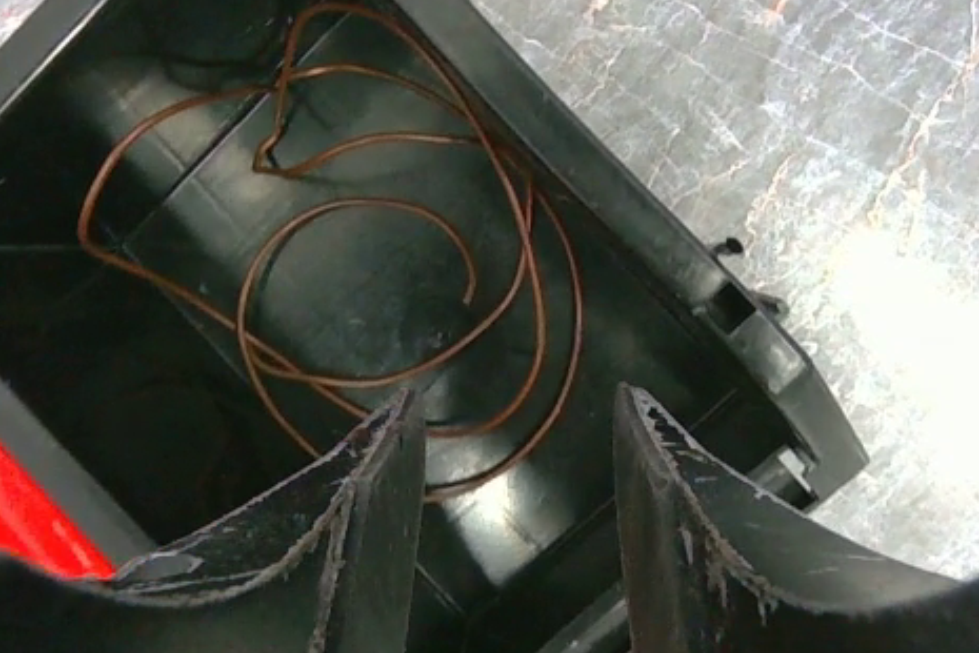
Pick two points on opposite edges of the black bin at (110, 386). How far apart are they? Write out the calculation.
Real span: about 11.8 cm
Edges: (100, 543), (570, 112)
Span in the image = sqrt((570 - 100)^2 + (543 - 112)^2) = 638 px
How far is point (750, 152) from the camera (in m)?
0.214
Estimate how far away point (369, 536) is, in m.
0.100
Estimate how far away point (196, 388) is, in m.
0.209
